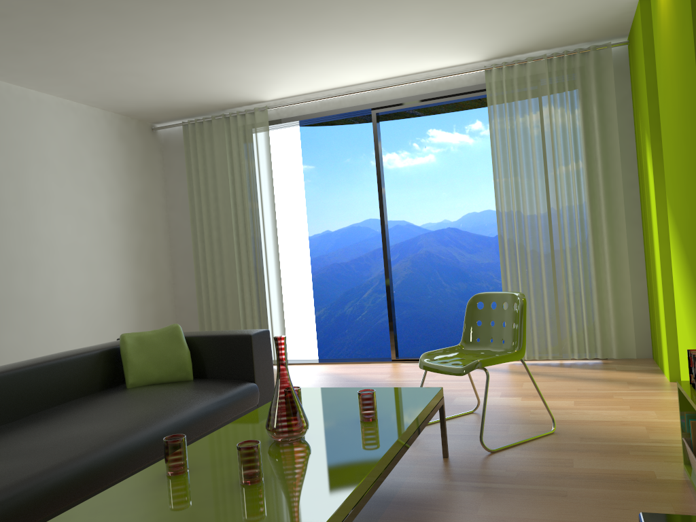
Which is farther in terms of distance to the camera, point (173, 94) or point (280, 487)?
point (173, 94)

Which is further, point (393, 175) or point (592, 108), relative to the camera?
point (393, 175)

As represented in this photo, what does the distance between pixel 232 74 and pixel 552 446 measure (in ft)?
12.4

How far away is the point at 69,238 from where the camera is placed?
5264 mm

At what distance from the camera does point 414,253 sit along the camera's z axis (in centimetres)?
1186

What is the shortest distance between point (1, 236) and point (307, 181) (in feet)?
24.8

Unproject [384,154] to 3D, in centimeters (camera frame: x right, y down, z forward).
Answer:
(72, -210, 1193)

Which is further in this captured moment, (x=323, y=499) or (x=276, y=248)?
(x=276, y=248)

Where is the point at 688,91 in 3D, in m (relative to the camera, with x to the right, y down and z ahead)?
(1.59, -0.79, 2.81)

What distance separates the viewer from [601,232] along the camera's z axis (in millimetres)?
4983

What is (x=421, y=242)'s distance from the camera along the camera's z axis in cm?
1184

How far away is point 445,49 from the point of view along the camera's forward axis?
15.9ft

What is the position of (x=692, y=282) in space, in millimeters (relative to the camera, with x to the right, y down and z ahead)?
(1763, 110, 3087)

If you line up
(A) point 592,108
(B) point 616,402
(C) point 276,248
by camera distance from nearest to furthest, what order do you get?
(B) point 616,402 → (A) point 592,108 → (C) point 276,248

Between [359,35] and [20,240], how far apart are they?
309 centimetres

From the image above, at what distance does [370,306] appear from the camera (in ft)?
39.3

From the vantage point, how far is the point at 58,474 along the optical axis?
2.19 metres

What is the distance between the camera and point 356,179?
12.0 metres

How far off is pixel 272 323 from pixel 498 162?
104 inches

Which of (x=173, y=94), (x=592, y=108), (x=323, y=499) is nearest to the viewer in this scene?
(x=323, y=499)

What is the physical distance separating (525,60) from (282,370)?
12.9 ft

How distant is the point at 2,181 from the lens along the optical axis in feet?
15.3

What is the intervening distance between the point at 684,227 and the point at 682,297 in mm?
470
